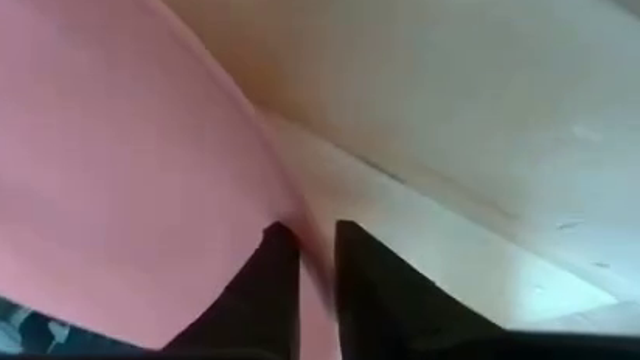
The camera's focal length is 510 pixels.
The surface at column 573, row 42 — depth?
The camera is 71 mm from the surface at column 573, row 42.
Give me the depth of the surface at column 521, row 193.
Close to 98 mm.
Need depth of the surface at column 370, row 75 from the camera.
82 mm.
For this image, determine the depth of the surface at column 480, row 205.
104 mm or so.
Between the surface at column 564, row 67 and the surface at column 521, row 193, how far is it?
I get 30 mm.
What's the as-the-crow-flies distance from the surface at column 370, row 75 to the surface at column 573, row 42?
Around 28 mm, point to point.
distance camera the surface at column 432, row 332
Roughly 63 mm from the viewpoint.
